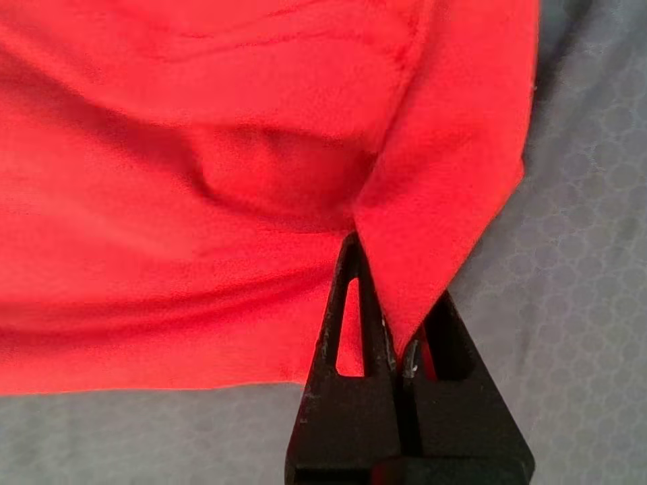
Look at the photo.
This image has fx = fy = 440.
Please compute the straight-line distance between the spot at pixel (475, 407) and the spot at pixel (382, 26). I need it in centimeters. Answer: The distance is about 9 cm.
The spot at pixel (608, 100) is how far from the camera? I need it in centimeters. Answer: Close to 11 cm.
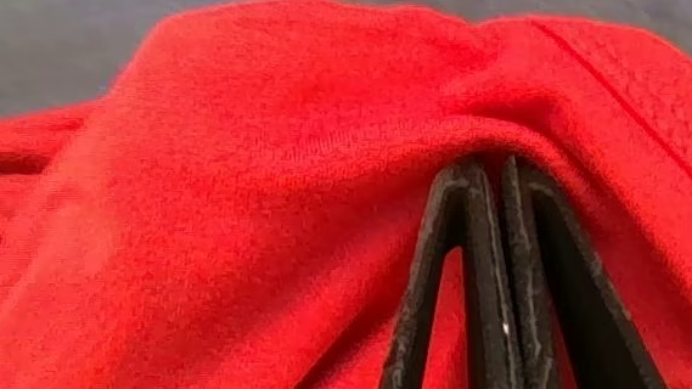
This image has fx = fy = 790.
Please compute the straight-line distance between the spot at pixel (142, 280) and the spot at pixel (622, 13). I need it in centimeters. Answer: The distance is about 9 cm.
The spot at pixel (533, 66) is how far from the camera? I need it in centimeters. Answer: Close to 12 cm.
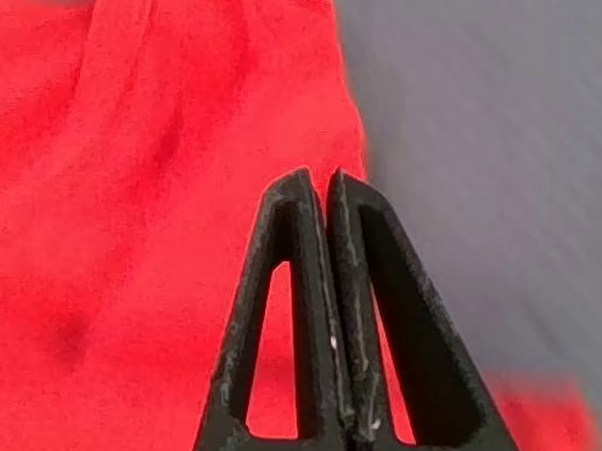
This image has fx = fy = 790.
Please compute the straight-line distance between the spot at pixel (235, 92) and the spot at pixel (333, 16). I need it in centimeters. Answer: The distance is about 4 cm.
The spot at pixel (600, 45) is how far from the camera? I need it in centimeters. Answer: Close to 25 cm.
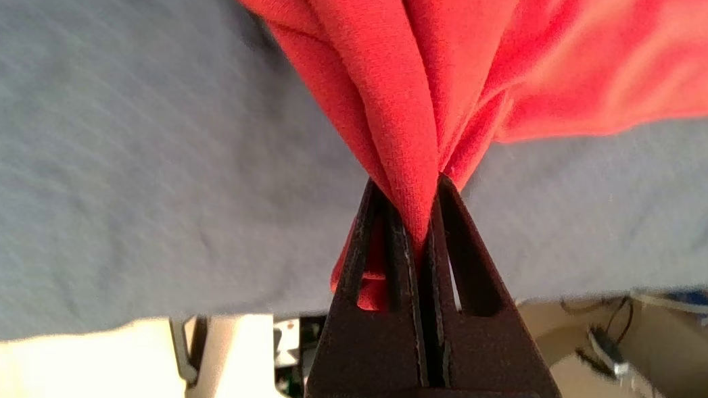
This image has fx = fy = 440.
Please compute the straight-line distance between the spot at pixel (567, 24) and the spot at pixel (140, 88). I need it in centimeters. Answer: The distance is about 14 cm.
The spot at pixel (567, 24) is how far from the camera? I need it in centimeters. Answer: Close to 15 cm.
